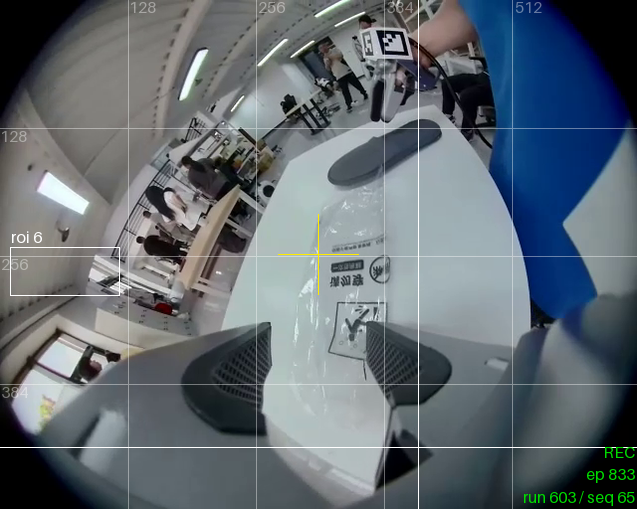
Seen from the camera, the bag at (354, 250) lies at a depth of 246 mm.
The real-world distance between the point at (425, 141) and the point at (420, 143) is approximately 15 mm.
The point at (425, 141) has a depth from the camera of 238 mm.
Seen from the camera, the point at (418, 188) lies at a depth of 220 mm.
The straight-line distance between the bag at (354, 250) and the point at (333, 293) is 79 mm.
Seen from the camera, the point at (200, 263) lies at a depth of 1020 mm.
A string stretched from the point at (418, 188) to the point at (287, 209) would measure 343 mm.
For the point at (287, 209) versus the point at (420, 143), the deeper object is the point at (287, 209).
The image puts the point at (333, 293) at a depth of 231 mm.
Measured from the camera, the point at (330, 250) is 274 mm away.
